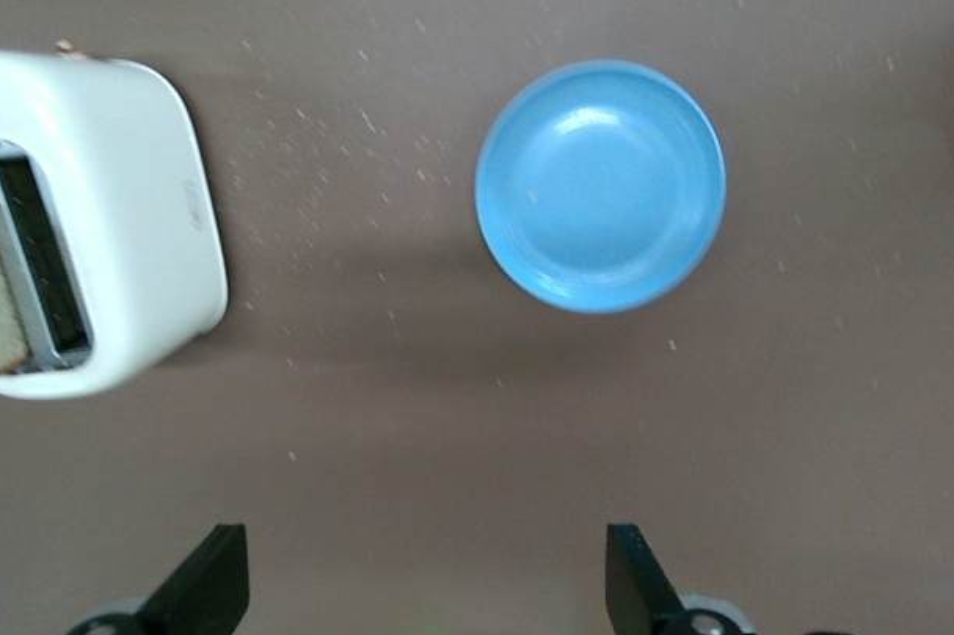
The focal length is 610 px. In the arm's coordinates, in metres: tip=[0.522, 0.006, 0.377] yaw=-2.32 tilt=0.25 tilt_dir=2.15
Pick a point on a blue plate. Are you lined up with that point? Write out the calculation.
Blue plate: pixel (600, 170)
Going straight down, the gripper lands at: (481, 231)
Gap right in the image ≈ 0.099 m
Gap up in the image ≈ 0.051 m
Image right, in the arm's axes = (cos(yaw), sin(yaw)) = (cos(-2.32), sin(-2.32)) = (-0.681, -0.732)
Image up, in the arm's axes = (-sin(yaw), cos(yaw)) = (0.732, -0.681)
Move = gap right × image right + gap up × image up = 0.099 × (-0.681, -0.732) + 0.051 × (0.732, -0.681) = (-0.030, -0.107) m
Target = tip + move = (0.522, 0.006) + (-0.030, -0.107) = (0.492, -0.101) m
Distance to move = √((-0.030)² + (-0.107)²) = 0.111 m
Lined up (within 0.02 m)? 0.111 ≥ 0.02, so no
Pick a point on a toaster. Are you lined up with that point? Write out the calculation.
Toaster: pixel (80, 159)
Going straight down, the gripper lands at: (481, 231)
Gap right in the image ≈ -0.237 m
Gap up in the image ≈ 0.081 m
Image right, in the arm's axes = (cos(yaw), sin(yaw)) = (cos(-2.32), sin(-2.32)) = (-0.681, -0.732)
Image up, in the arm's axes = (-sin(yaw), cos(yaw)) = (0.732, -0.681)
Move = gap right × image right + gap up × image up = -0.237 × (-0.681, -0.732) + 0.081 × (0.732, -0.681) = (0.221, 0.118) m
Target = tip + move = (0.522, 0.006) + (0.221, 0.118) = (0.743, 0.124) m
Distance to move = √(0.221² + 0.118²) = 0.251 m
Lined up (within 0.02 m)? 0.251 ≥ 0.02, so no
